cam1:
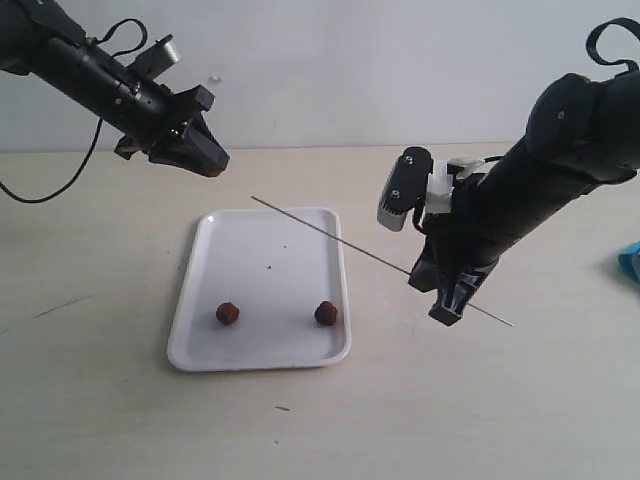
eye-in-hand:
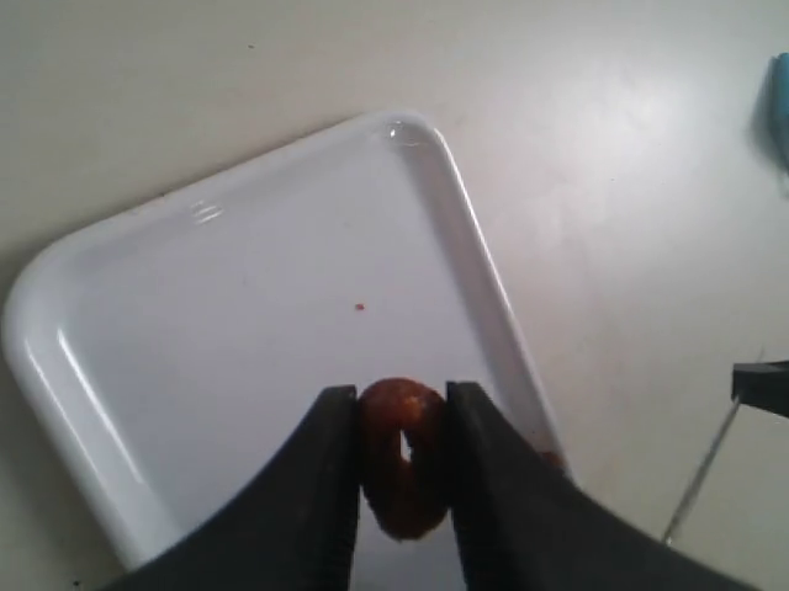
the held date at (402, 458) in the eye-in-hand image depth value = 4 inches
